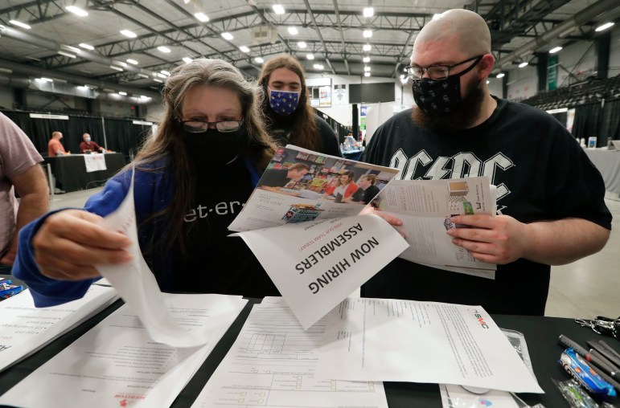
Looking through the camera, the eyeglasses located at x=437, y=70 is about 693 millimetres away.
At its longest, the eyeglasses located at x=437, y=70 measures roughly 138 millimetres.
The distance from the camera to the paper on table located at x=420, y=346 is 437 millimetres.
